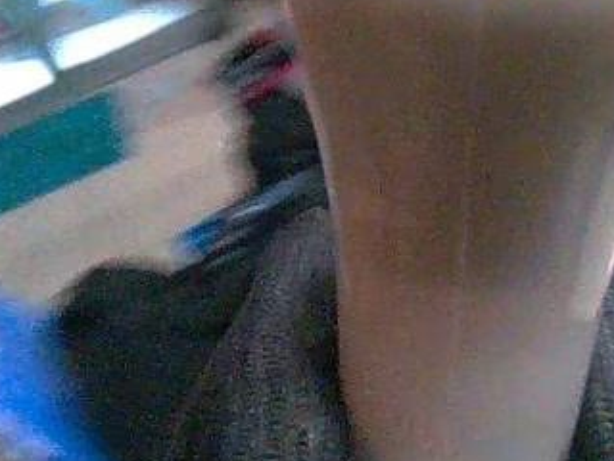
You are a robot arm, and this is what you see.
Estimate depth: point 323,339. Tell me briefly. Answer: Along the camera's viewing axis, point 323,339 is 0.066 metres out.
Estimate depth: point 411,408. Tell me briefly. Answer: Along the camera's viewing axis, point 411,408 is 0.060 metres out.
Estimate depth: point 47,431. Tell me briefly. Answer: Along the camera's viewing axis, point 47,431 is 0.733 metres out.
Estimate depth: point 380,325. Tell me briefly. Answer: Along the camera's viewing axis, point 380,325 is 0.058 metres out.
Estimate depth: point 342,398. Tell me briefly. Answer: Along the camera's viewing axis, point 342,398 is 0.065 metres out.
